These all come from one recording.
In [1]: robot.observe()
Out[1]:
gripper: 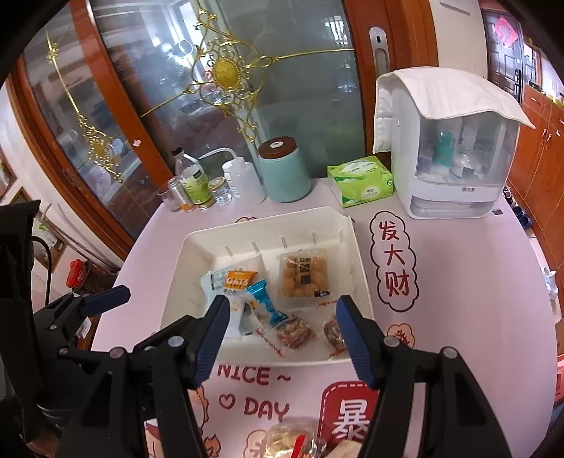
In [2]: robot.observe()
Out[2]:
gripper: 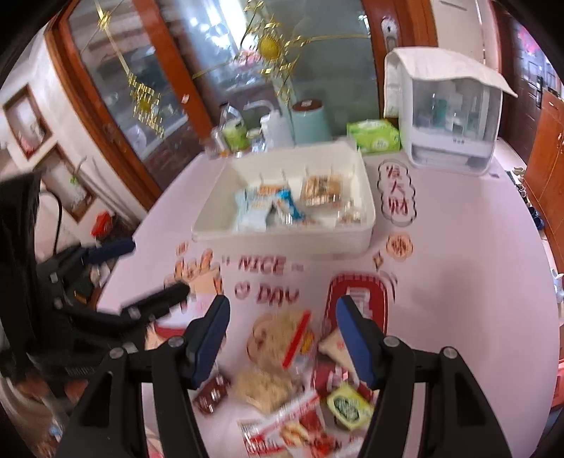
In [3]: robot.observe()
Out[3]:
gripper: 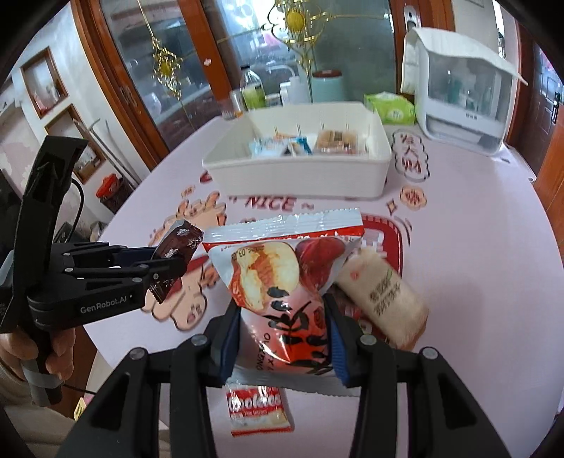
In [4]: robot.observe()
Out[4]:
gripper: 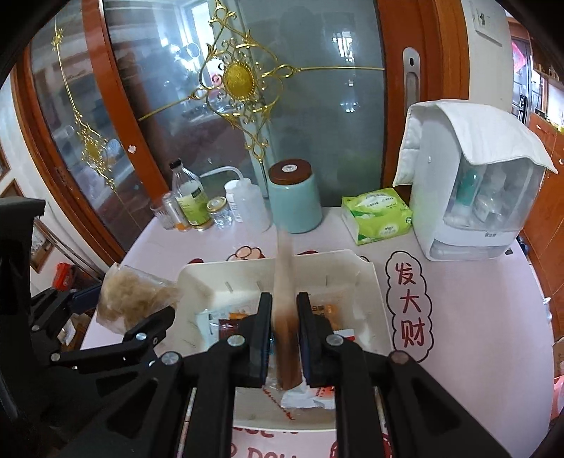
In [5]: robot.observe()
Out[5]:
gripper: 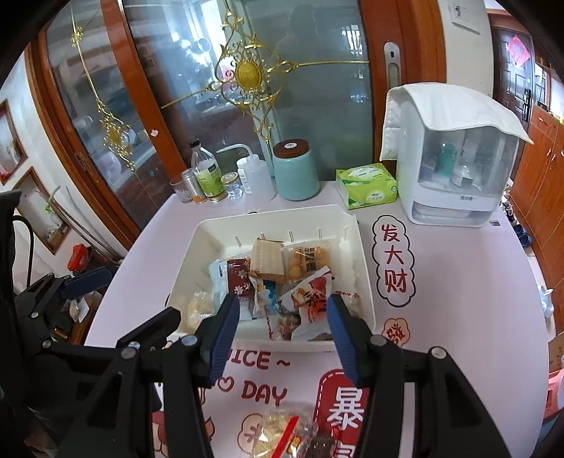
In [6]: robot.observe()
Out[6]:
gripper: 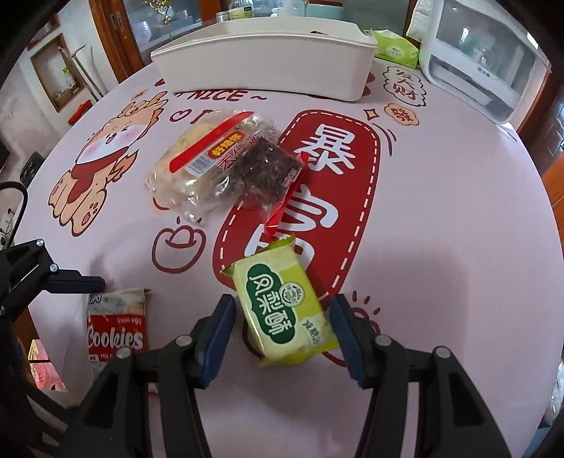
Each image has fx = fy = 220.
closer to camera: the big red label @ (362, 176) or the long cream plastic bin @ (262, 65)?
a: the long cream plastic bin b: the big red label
b
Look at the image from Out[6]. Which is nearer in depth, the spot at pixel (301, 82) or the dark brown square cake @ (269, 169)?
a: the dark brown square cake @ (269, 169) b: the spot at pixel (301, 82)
a
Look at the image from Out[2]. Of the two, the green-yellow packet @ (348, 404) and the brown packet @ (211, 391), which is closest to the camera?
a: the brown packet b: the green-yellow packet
b
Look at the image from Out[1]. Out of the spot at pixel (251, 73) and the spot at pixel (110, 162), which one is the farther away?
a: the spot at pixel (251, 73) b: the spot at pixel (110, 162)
b
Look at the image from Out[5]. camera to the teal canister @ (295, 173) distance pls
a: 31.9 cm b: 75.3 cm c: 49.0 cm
c
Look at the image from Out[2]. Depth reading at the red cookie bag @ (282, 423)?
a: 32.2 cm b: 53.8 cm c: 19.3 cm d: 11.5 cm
c
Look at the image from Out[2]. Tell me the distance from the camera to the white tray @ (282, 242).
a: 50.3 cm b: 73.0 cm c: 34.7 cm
c
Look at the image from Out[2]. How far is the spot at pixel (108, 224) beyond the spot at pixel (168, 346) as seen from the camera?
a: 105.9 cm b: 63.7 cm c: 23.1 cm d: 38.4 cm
a
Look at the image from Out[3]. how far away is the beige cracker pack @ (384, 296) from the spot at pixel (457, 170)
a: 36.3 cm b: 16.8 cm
a
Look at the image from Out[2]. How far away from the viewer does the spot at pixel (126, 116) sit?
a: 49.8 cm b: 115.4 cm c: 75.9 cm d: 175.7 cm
c
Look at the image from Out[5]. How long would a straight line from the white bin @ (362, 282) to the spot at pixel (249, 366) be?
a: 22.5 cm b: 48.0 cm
a
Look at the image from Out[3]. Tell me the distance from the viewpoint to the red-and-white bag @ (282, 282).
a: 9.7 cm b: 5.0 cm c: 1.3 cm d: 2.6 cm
a
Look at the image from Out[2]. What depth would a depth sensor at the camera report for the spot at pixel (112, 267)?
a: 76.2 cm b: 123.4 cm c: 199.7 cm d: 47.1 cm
b
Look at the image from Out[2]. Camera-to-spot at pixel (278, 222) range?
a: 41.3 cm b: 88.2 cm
a
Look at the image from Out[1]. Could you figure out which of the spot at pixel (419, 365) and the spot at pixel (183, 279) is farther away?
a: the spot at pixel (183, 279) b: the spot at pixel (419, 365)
a
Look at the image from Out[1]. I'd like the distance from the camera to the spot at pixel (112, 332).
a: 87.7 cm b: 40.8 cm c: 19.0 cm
b
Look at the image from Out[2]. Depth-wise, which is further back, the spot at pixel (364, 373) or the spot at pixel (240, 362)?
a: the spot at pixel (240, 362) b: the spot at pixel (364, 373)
a
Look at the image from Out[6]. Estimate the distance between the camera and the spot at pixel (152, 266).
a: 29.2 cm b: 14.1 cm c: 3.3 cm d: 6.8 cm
b
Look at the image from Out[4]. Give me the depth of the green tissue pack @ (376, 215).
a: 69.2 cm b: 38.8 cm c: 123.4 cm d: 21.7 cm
b
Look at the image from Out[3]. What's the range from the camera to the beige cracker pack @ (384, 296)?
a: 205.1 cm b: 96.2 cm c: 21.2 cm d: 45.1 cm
c
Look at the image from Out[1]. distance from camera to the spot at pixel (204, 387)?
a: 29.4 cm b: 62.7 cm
a
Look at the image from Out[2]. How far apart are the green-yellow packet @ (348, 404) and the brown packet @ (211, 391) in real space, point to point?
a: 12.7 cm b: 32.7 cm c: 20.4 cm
c
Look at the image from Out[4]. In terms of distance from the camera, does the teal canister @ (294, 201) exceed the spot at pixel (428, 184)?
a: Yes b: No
a
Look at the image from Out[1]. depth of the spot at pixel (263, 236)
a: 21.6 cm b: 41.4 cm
b
